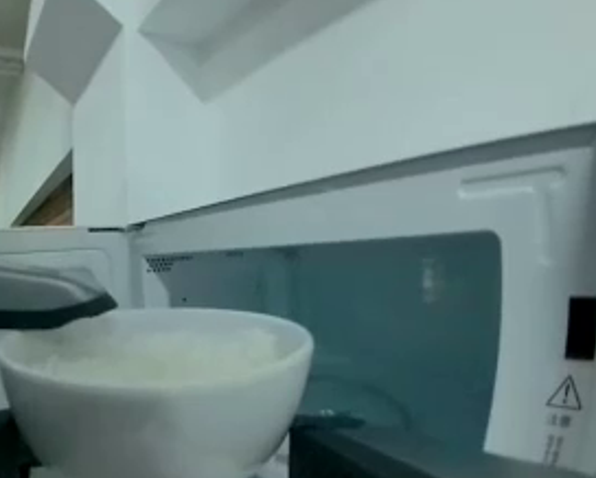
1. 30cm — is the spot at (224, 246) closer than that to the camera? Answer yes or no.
yes
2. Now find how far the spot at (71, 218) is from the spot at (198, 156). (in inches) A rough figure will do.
Looks like 45in.
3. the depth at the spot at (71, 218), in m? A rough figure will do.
1.35m, roughly.
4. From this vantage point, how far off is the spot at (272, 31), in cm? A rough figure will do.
I'd estimate 56cm.
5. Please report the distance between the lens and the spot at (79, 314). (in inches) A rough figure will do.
Estimated at 3in.
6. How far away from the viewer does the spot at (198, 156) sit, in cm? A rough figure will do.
I'd say 65cm.
